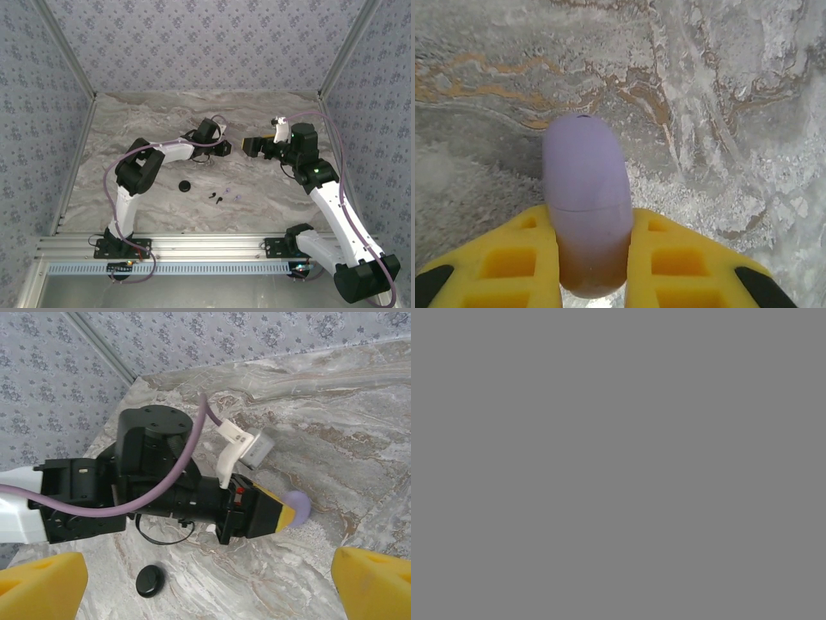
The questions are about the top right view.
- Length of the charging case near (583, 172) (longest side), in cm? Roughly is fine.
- 4 cm.
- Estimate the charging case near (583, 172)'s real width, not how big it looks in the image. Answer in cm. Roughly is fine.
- 2 cm.
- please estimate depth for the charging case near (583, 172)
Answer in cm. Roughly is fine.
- 8 cm.
